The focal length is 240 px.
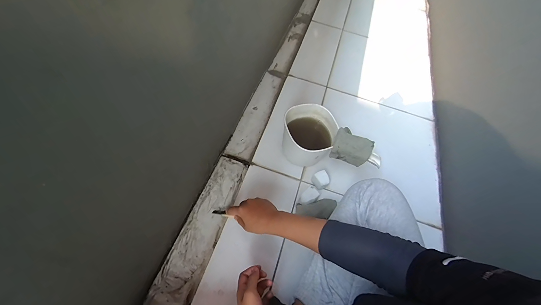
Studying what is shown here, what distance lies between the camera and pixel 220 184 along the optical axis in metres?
0.644

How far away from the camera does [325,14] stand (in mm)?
1083

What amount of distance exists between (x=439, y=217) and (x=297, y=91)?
22.34 inches

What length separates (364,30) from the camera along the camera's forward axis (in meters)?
1.053

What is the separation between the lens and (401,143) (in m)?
0.780

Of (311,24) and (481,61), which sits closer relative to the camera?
(481,61)

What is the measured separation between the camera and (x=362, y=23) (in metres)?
1.076

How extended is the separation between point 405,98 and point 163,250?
1.143 meters

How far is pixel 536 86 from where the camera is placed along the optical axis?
437 millimetres

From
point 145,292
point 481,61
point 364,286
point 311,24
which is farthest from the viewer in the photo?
point 311,24

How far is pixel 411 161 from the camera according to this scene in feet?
2.466

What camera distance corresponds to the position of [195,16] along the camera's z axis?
327 millimetres

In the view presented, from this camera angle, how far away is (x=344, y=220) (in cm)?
45.9

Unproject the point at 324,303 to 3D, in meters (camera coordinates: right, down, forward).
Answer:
(0.092, 0.258, 0.408)

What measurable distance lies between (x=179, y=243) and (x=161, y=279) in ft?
0.254

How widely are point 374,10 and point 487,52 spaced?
1.288 metres

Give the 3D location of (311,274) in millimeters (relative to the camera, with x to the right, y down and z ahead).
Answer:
(77, 229, 449)

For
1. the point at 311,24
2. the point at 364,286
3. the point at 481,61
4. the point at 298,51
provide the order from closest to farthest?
1. the point at 364,286
2. the point at 481,61
3. the point at 298,51
4. the point at 311,24

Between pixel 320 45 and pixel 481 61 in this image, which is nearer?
pixel 481 61

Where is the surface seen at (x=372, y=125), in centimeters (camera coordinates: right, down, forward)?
(34.2, -8.9, 80.2)

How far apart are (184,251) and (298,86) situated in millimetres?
626

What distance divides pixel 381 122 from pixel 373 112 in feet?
0.144

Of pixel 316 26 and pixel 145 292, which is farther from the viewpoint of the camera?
pixel 316 26
